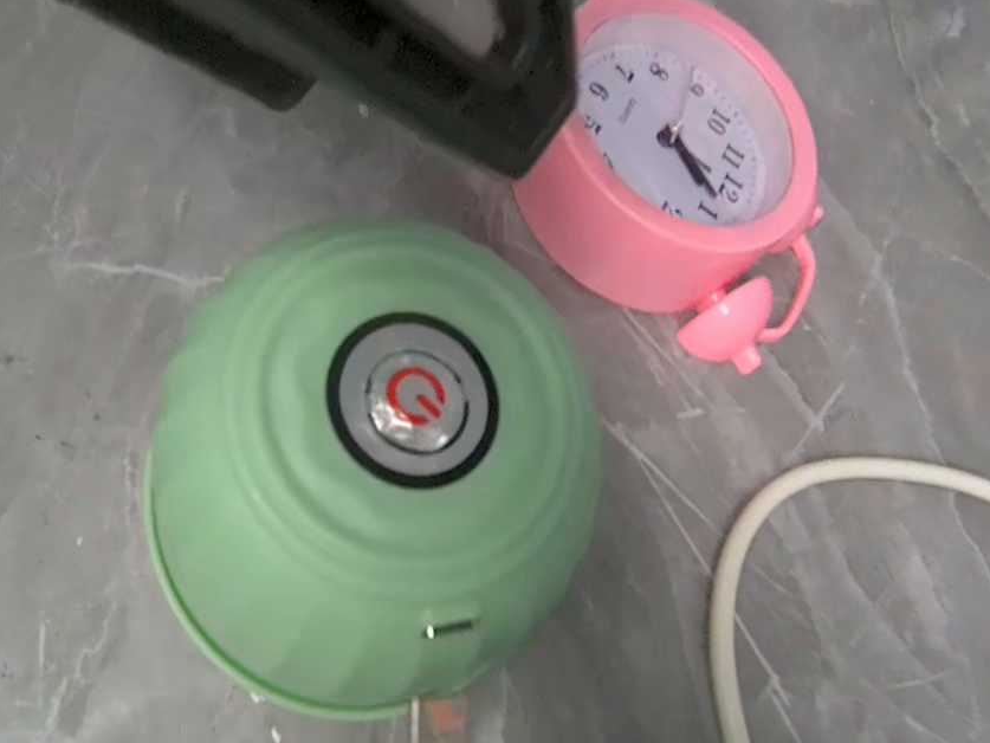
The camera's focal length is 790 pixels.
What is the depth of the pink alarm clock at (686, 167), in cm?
28.3
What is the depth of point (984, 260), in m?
0.350
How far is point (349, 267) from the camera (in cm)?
13.8
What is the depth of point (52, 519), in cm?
21.5
